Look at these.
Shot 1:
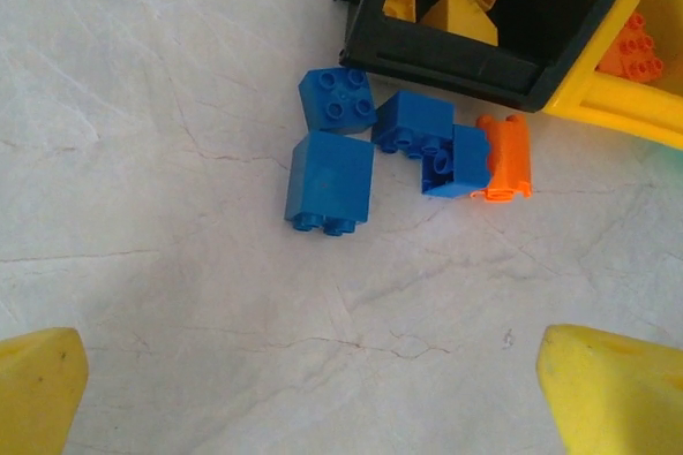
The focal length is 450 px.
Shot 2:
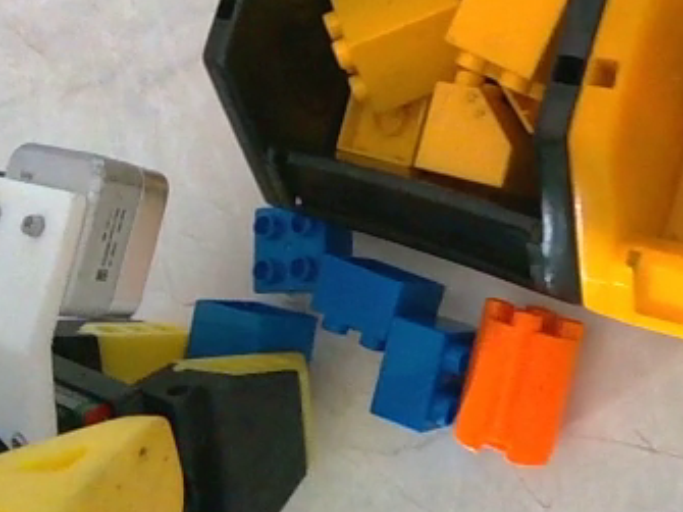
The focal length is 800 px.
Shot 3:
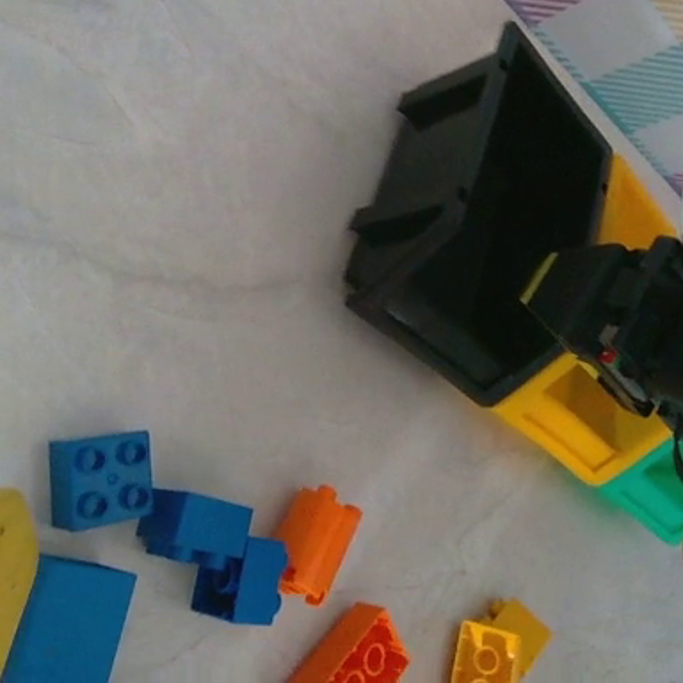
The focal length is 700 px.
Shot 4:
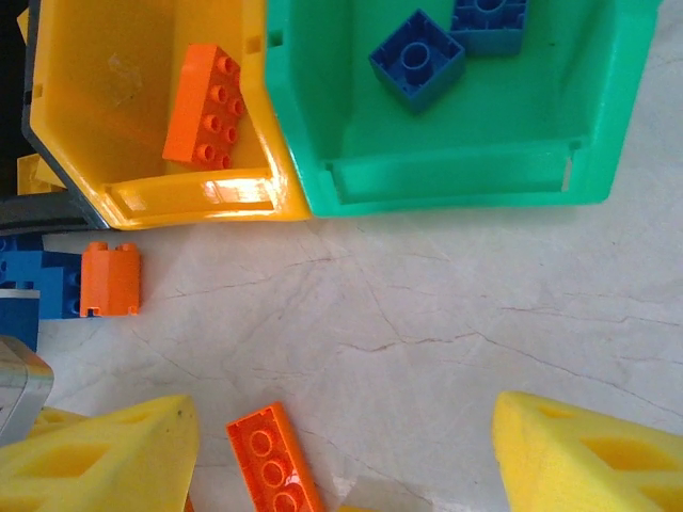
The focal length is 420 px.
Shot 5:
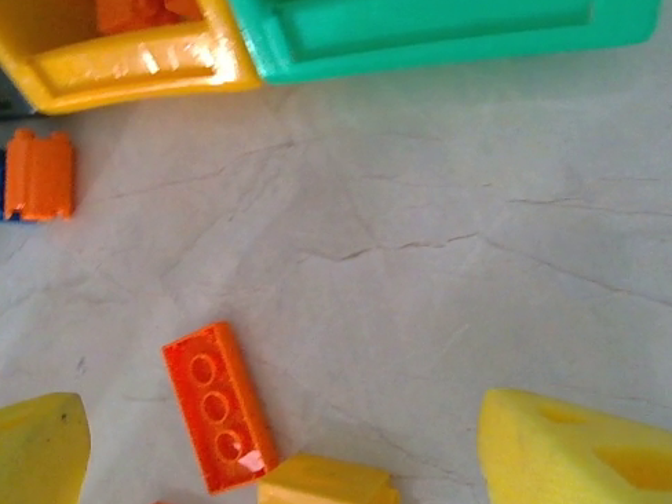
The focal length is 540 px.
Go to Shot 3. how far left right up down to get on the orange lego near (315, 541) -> 16 mm to the left, 167 mm down
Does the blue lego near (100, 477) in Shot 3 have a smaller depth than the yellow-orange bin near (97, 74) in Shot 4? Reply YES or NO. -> NO
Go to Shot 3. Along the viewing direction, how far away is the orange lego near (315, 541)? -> 298 mm
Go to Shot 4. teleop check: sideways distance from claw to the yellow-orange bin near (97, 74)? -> 125 mm to the left
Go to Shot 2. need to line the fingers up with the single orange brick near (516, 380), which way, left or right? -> right
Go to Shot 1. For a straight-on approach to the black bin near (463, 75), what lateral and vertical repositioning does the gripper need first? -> 80 mm to the right, 19 mm up
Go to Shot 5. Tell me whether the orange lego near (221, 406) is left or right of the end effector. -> left
